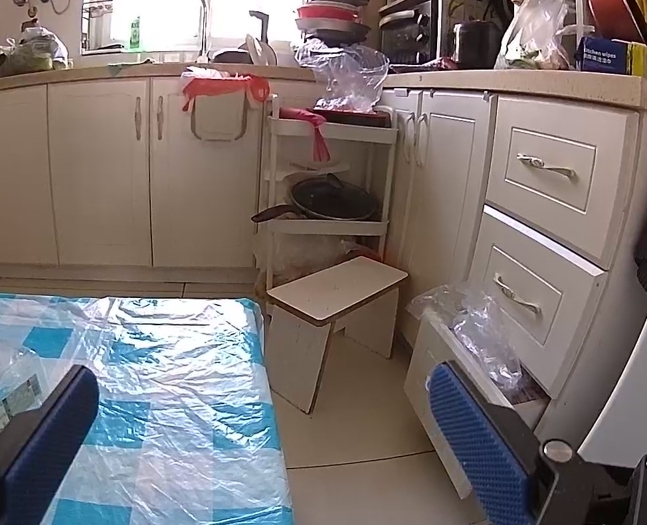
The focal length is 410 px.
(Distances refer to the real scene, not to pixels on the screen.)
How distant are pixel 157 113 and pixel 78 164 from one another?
1.068 feet

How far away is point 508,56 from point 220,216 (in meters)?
1.020

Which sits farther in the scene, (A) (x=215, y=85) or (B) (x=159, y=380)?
(A) (x=215, y=85)

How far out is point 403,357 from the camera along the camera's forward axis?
1153 millimetres

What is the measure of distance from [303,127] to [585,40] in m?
0.725

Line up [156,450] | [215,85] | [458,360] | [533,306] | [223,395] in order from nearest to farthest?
[156,450] < [223,395] < [533,306] < [458,360] < [215,85]

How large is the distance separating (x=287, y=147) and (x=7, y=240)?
3.591ft

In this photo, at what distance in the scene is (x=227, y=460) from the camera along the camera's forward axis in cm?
27.6

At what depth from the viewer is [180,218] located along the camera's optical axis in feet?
4.319

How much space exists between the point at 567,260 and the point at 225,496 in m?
0.558

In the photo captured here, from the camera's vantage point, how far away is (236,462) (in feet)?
0.905

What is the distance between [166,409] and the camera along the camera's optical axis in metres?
0.316

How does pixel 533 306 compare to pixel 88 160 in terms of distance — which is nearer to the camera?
pixel 533 306

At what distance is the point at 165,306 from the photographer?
0.468m

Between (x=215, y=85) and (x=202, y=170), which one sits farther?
(x=202, y=170)

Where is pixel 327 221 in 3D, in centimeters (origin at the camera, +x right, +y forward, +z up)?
(1.1, 117.0, 11.7)

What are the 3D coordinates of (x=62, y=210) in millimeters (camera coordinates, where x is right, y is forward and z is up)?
(-903, 1207, 181)

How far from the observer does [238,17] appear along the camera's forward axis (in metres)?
1.578

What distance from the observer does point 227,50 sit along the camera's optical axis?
4.420ft

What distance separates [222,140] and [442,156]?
646mm

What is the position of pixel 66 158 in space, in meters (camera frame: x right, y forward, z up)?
(-0.852, 1.146, 0.352)

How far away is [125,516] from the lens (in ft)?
0.689

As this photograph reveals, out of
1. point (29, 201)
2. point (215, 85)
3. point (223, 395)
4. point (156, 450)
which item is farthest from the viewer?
point (29, 201)
